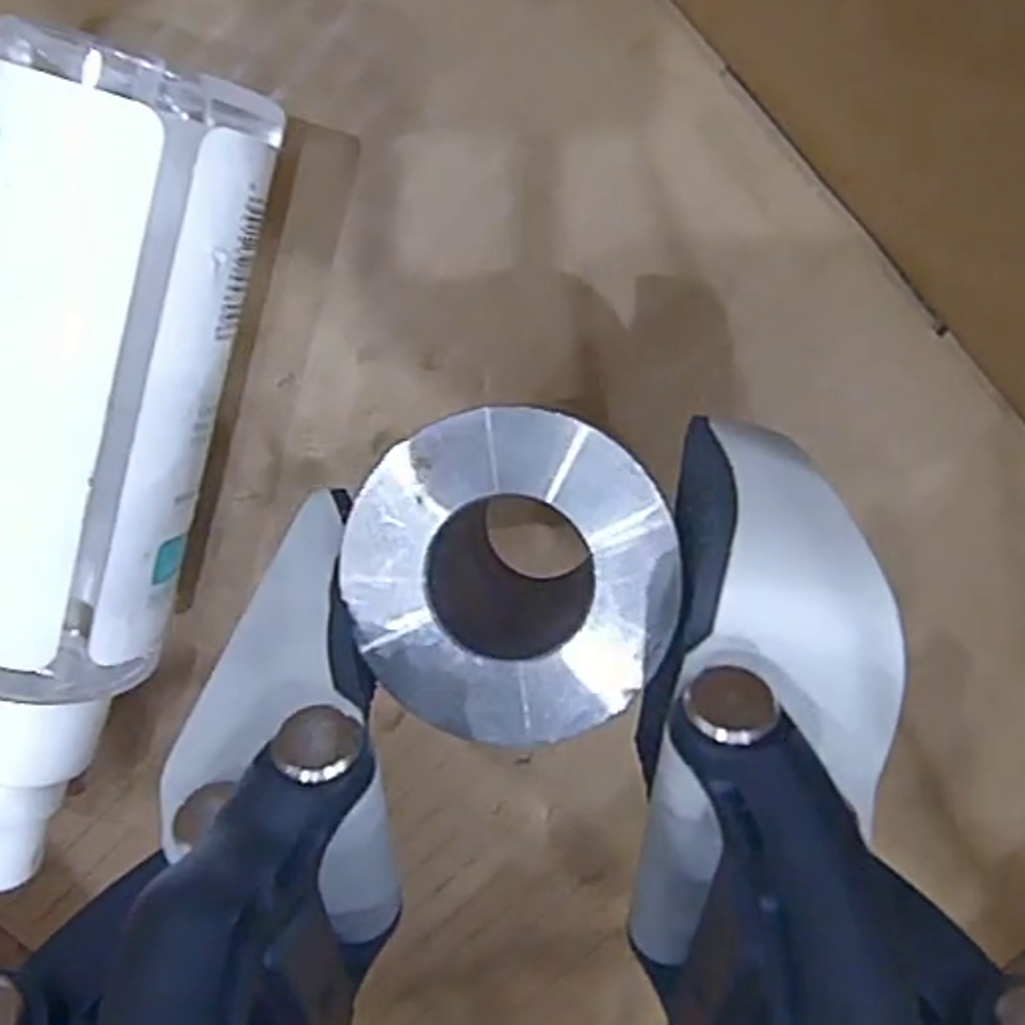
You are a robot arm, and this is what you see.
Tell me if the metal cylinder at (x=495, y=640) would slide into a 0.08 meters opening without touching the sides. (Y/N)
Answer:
Y
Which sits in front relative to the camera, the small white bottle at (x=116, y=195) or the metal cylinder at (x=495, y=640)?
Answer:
the metal cylinder
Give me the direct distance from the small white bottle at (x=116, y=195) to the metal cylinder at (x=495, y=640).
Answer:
7.8 centimeters
